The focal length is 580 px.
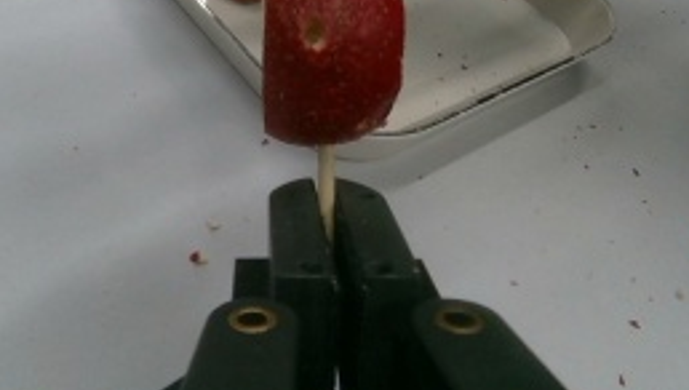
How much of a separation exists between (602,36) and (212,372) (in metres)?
0.214

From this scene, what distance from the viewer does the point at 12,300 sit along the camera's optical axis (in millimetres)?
124

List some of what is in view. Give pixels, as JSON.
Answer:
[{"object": "thin wooden skewer", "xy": [324, 172]}]

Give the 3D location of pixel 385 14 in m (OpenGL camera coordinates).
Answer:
(0.005, 0.025, -0.081)

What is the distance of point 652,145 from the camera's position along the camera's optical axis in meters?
0.221

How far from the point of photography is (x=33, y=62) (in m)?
0.169

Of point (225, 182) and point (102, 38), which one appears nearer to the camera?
point (225, 182)

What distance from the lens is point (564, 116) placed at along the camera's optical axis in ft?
0.718

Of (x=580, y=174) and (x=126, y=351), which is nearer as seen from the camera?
(x=126, y=351)

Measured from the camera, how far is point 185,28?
0.196 metres

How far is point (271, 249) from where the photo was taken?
3.24 inches

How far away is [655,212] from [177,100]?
0.155 m

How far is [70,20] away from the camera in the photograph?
0.184 metres

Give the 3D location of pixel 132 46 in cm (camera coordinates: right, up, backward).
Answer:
(-7.0, 4.9, -18.4)

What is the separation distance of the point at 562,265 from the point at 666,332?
31 mm

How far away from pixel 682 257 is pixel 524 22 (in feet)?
0.357

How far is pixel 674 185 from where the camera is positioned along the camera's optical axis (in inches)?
8.25

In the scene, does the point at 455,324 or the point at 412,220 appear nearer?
the point at 455,324
